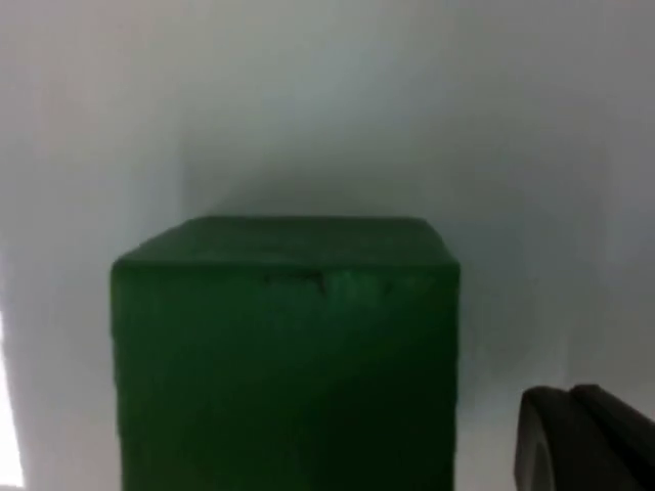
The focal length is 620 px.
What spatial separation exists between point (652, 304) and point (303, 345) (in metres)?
0.087

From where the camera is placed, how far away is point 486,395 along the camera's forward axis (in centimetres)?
14.0

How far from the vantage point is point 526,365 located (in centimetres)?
13.8

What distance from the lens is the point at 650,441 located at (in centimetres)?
9.5

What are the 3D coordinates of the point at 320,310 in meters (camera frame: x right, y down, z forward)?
(-0.001, 0.007, 0.086)

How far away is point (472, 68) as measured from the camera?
12.8 cm

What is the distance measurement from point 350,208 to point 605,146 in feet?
0.176

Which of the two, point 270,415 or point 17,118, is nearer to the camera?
point 270,415

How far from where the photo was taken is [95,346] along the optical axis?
0.144 meters

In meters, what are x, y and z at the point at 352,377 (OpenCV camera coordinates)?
(0.004, 0.016, 0.088)

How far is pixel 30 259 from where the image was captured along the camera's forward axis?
0.466 ft

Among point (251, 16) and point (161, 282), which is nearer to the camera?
point (161, 282)

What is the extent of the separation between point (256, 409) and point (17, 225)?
8.4 cm

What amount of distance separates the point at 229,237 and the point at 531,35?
73 millimetres

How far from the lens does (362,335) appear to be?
0.087 metres

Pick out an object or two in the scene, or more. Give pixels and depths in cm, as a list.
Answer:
- green cube (288, 353): 8.7 cm

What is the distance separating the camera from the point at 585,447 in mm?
93
